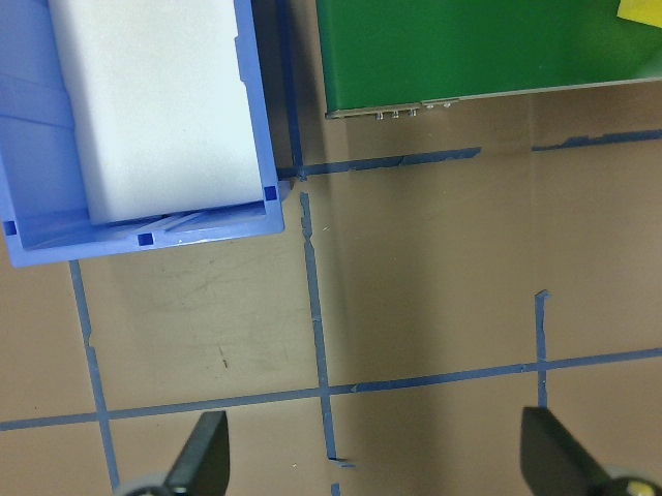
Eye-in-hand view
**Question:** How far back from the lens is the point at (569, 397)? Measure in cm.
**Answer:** 53.5 centimetres

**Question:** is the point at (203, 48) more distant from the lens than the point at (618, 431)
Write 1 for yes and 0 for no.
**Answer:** 0

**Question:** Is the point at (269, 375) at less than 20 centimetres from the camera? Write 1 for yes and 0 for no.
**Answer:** 0

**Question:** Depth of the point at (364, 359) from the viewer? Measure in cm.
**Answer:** 52.1 centimetres

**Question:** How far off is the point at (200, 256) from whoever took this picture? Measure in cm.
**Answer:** 49.6 centimetres

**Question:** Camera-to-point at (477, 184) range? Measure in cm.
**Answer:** 49.0 centimetres

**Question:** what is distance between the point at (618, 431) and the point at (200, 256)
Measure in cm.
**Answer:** 50.7 centimetres

